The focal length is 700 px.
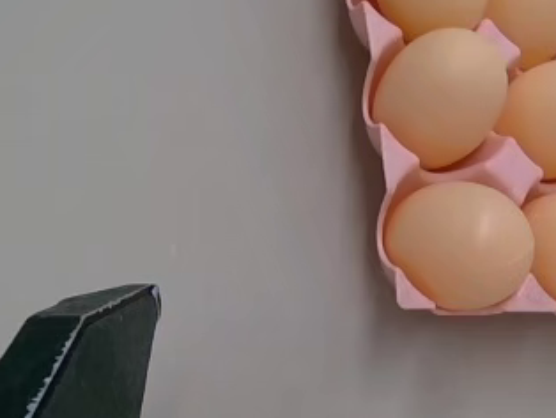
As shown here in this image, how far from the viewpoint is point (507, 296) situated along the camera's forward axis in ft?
0.631

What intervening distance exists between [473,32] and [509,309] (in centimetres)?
8.5

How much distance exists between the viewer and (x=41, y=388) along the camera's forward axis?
66 millimetres

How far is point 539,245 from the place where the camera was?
0.684ft

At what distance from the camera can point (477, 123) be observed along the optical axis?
21.0 centimetres

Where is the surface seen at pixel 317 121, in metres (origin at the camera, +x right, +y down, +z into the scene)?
(0.014, -0.029, 0.240)

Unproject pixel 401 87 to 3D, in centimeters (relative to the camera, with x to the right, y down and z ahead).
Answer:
(3.8, -3.6, 21.4)

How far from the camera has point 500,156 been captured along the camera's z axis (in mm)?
216

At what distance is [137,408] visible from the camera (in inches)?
3.75

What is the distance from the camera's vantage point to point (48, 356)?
7.0cm

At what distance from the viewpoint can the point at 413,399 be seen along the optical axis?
197mm

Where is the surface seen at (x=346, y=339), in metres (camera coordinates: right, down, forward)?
(0.020, 0.038, 0.201)

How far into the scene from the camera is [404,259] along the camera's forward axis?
0.196 meters
